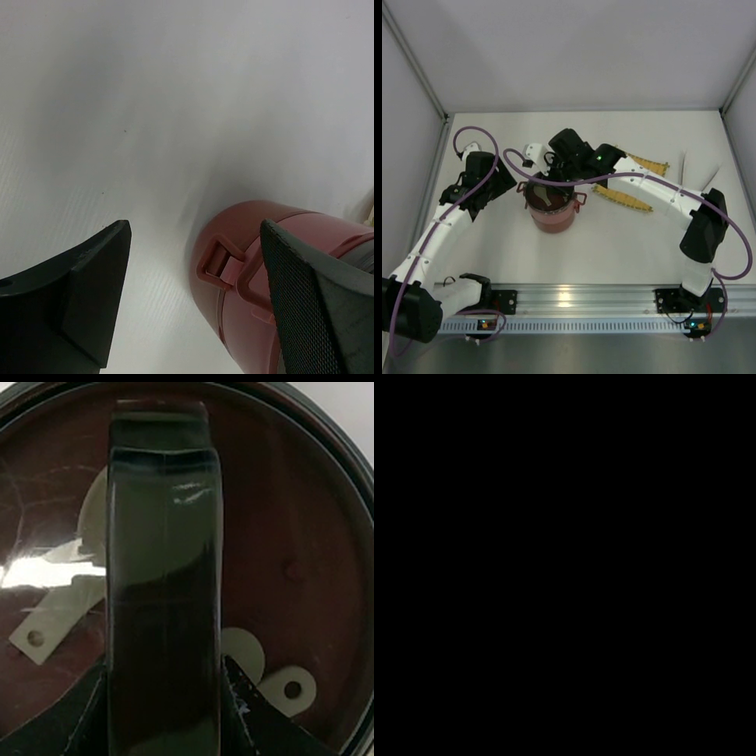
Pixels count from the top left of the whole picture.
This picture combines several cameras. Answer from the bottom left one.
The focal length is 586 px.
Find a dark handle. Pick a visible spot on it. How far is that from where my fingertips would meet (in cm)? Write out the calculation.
Where the fingertips would meet: at (164, 664), depth ≈ 14.9 cm
Dark handle: at (164, 567), depth ≈ 11.2 cm
Ahead = object depth - fingertip depth = 11.2 - 14.9 = -3.7 cm
Right of the fingertips ≈ 0.1 cm
Down from the fingertips ≈ -2.4 cm
Distance = √(ahead² + right² + down²) = √((-3.7)² + 0.1² + (-2.4)²) = 4.4 cm
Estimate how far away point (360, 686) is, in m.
0.174
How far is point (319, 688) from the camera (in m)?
0.175
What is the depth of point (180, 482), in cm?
11.3
